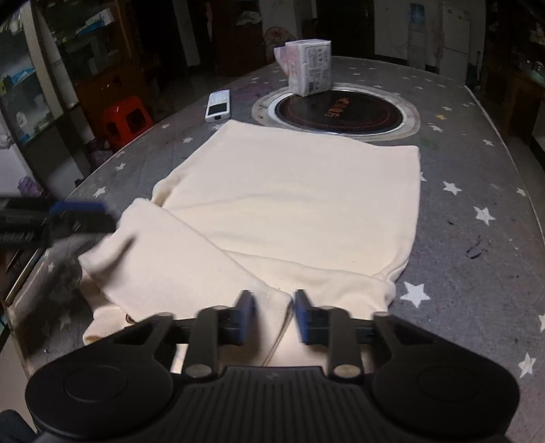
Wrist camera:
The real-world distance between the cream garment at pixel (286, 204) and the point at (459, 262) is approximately 17.2 cm.
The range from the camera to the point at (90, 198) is 31.8 cm.
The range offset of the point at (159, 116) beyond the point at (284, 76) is 133.9 cm.
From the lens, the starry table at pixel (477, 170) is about 26.1 cm away.
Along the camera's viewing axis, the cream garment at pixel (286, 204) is 23.9 cm out.
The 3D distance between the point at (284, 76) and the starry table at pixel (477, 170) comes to 54.6 cm.
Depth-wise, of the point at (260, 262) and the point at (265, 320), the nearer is the point at (265, 320).
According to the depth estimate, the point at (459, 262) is 18.0 cm from the camera.
